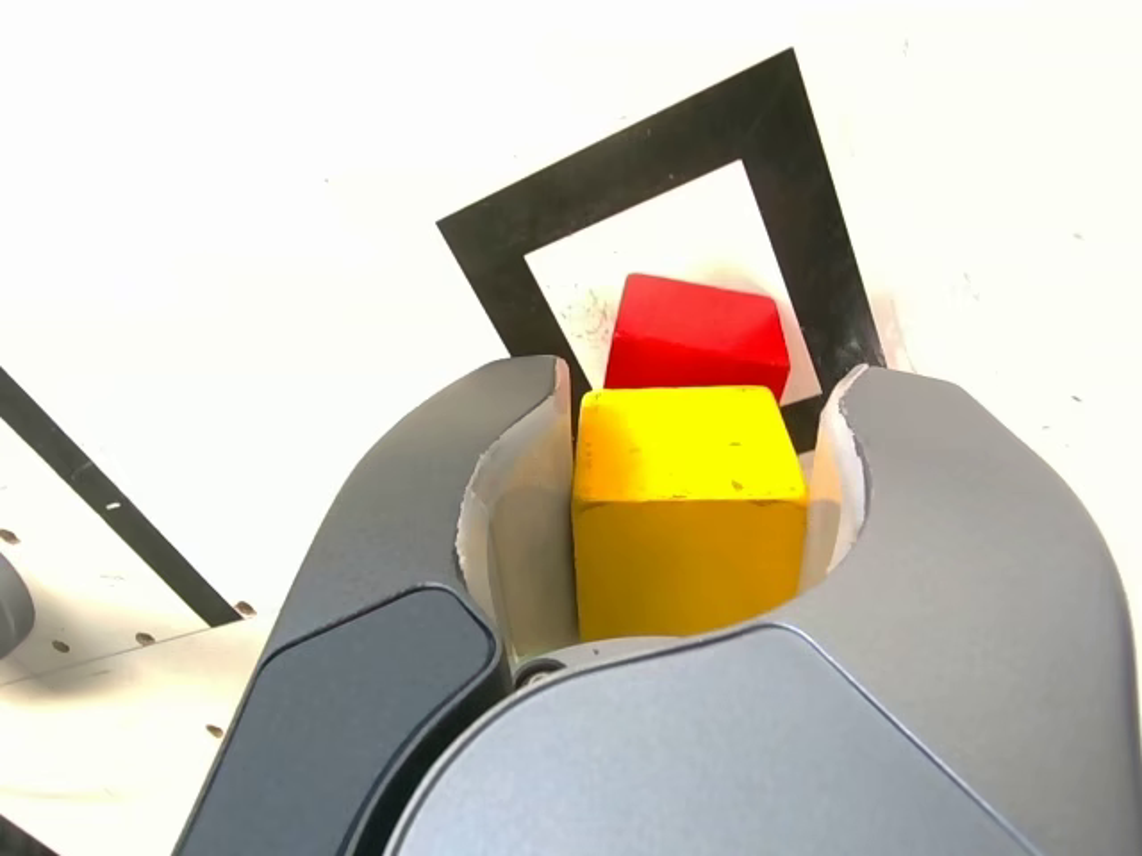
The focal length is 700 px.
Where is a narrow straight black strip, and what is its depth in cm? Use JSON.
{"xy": [38, 428], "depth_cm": 25.4}
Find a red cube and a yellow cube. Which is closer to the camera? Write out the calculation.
Red cube: pixel (684, 334), depth ≈ 16.1 cm
Yellow cube: pixel (687, 509), depth ≈ 10.9 cm
Comparison: 10.9 < 16.1
Answer: yellow cube
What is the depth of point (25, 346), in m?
0.23
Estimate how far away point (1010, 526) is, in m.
0.07
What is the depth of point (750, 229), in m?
0.18
